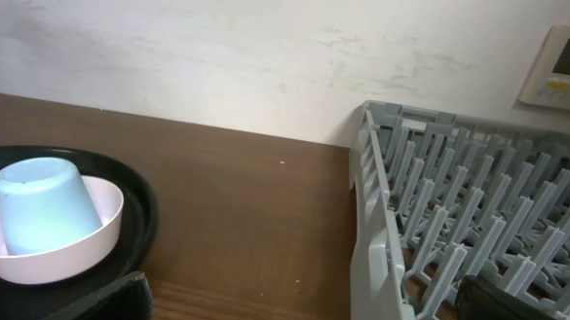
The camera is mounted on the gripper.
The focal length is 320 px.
Q1. Which way — left or right — should the gripper slide to line up with the white bowl at [47, 266]?
A1. left

Q2. Say left or right: where is the blue cup relative to the gripper in the picture?
A2. left

Q3. With respect to the picture, does the white bowl at [47, 266] head down or up to reach the blue cup?
A3. up

